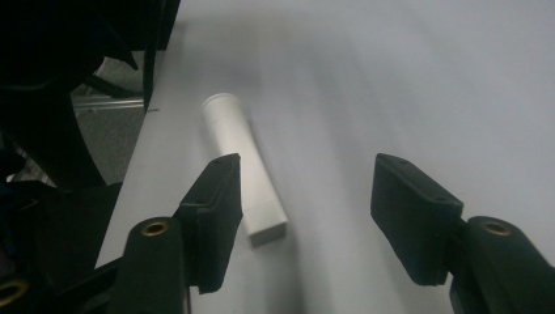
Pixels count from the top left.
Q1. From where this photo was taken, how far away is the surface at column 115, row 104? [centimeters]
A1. 116.9 cm

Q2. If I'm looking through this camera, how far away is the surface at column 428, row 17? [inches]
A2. 10.8 in

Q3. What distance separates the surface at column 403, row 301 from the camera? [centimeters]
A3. 12.3 cm

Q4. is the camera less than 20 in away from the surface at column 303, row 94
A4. Yes

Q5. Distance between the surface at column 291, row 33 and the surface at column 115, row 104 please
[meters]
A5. 1.142 m

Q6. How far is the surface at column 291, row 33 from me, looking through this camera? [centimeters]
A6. 25.8 cm

